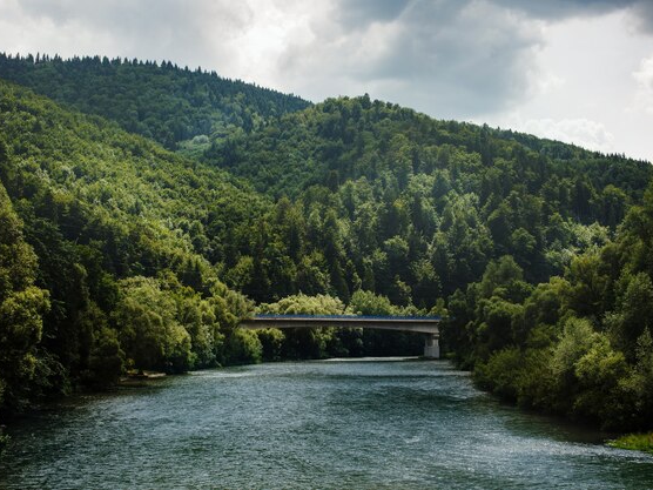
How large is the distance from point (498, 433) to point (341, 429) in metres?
12.9

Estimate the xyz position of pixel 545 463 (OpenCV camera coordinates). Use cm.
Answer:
(1380, 1376, 5271)

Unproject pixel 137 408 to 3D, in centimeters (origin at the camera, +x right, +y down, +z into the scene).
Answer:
(-1773, 1536, 7912)

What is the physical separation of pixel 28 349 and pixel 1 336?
5600 millimetres

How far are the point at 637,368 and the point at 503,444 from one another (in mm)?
11381

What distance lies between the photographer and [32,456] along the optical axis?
178 feet

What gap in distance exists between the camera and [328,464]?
2136 inches

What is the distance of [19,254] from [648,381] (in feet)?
161

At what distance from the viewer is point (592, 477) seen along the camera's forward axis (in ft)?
159

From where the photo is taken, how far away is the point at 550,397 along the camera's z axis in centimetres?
7512

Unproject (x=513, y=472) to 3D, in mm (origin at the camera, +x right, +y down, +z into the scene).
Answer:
(11229, 13656, 50173)

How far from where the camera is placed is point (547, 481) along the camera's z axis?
4775 cm

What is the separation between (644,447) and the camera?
56199 millimetres

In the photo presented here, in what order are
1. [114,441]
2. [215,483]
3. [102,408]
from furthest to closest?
[102,408], [114,441], [215,483]

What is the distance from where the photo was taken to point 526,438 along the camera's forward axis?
62.8 metres

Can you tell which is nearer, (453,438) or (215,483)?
(215,483)

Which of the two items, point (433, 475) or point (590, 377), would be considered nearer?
point (433, 475)

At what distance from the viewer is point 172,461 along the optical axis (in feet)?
179

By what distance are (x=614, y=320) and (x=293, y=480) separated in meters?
33.4

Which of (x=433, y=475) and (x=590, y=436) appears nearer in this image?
(x=433, y=475)

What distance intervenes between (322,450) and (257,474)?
9.37 metres

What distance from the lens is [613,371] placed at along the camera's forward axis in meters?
63.1

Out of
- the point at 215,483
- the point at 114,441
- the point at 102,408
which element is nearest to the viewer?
the point at 215,483
